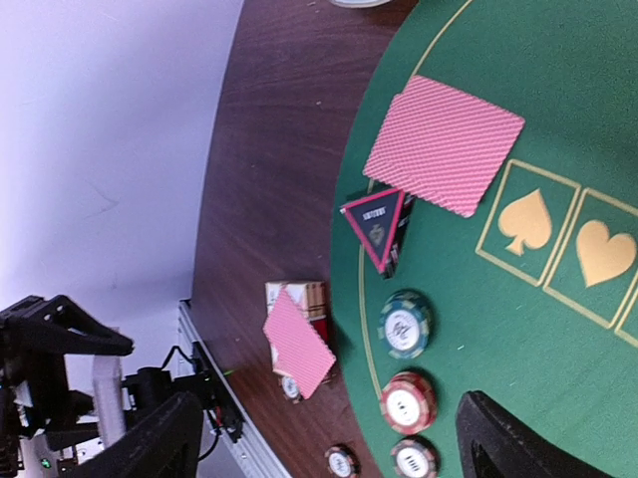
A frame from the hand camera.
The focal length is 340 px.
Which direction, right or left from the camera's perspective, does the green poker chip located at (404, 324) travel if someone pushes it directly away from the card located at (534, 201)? left
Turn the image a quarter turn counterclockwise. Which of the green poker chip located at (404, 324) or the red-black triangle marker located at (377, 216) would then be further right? the green poker chip
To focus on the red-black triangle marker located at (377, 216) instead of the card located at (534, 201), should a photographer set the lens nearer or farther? farther
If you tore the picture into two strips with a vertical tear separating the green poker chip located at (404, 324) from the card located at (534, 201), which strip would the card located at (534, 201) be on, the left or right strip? right
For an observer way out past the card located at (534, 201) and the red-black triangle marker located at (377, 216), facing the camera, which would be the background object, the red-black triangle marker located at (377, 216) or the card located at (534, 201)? the card
